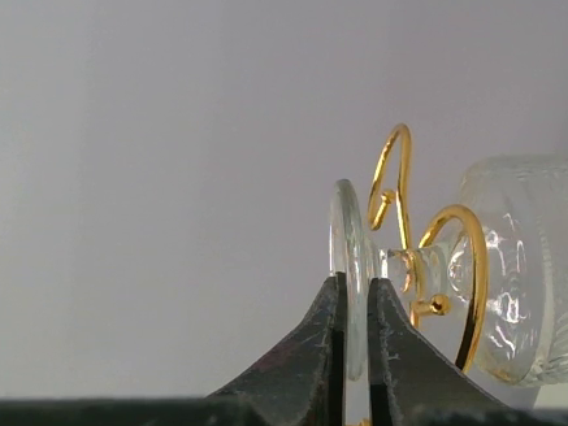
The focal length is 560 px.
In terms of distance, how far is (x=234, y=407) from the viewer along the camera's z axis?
35mm

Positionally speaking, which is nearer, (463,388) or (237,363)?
(463,388)

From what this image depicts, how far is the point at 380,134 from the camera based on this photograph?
63.5 centimetres

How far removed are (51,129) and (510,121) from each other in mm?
506

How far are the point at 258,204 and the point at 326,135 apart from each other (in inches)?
4.45

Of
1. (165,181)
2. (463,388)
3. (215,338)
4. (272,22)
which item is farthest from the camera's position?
(215,338)

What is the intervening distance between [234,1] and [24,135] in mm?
263

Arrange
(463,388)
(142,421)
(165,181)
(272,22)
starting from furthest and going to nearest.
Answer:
(165,181), (272,22), (463,388), (142,421)

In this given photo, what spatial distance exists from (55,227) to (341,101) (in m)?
0.348

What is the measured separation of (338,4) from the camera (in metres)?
0.588

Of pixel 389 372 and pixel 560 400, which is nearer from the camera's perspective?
pixel 389 372

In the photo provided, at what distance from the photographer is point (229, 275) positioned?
0.695m

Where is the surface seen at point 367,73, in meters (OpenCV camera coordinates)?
(0.092, -0.154, 0.611)

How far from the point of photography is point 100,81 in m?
0.618

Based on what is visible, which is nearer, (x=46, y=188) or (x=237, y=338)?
(x=46, y=188)

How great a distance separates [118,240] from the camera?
67.8cm

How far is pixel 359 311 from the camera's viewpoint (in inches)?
4.59

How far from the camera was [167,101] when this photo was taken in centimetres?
62.4

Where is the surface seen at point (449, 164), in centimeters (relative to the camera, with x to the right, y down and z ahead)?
(19.6, -5.8, 64.5)

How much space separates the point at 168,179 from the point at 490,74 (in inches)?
15.03

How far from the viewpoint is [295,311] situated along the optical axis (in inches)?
27.97

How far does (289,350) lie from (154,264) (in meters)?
0.614

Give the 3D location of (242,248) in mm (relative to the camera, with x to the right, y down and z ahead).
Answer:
(-46, 42, 682)
